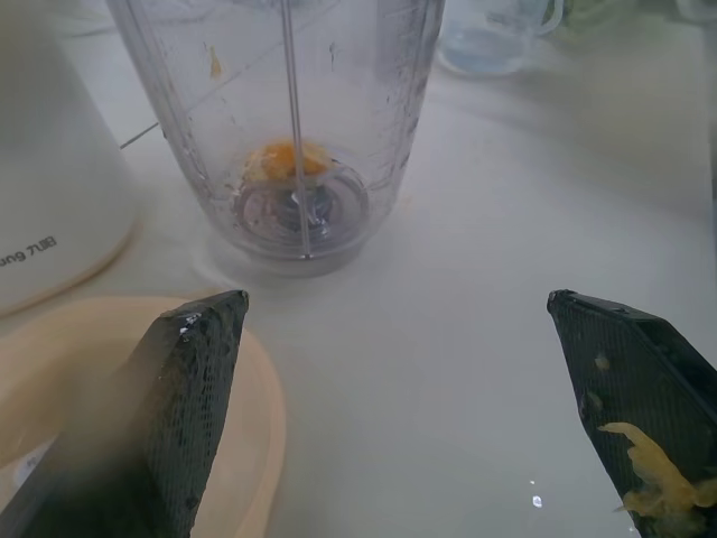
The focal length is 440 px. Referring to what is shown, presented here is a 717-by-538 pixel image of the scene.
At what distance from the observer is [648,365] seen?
0.222ft

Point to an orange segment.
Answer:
[285, 160]

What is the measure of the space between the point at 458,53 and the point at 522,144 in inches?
5.55

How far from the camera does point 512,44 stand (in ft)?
1.368

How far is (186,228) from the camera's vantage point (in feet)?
0.837

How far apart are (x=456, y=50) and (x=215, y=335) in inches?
16.19

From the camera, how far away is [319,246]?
0.229m

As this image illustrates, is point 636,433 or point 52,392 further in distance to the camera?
point 52,392

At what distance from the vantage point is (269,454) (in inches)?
6.24

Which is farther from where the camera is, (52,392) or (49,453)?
(52,392)

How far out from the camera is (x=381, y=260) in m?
0.238

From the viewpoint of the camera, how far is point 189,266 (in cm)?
23.5

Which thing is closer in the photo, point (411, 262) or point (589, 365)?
point (589, 365)

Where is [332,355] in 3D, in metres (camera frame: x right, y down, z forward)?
(-0.010, 0.038, 0.197)

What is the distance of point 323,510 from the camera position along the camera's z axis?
15.1cm

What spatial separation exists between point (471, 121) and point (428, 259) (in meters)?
0.156

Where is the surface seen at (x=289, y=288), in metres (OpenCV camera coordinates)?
(-0.033, 0.010, 0.224)

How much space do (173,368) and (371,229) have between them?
0.625ft
